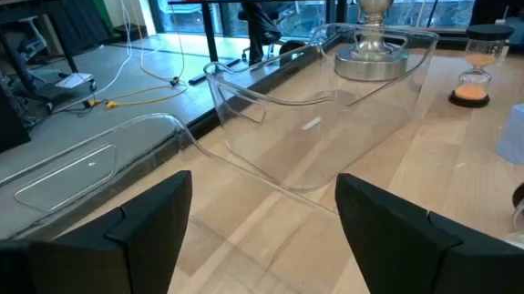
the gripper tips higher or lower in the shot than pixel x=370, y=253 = higher
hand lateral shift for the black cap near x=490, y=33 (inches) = right: 11.8
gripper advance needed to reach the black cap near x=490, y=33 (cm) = 28.0
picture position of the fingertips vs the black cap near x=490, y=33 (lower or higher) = lower
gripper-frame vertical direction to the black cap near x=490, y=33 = up
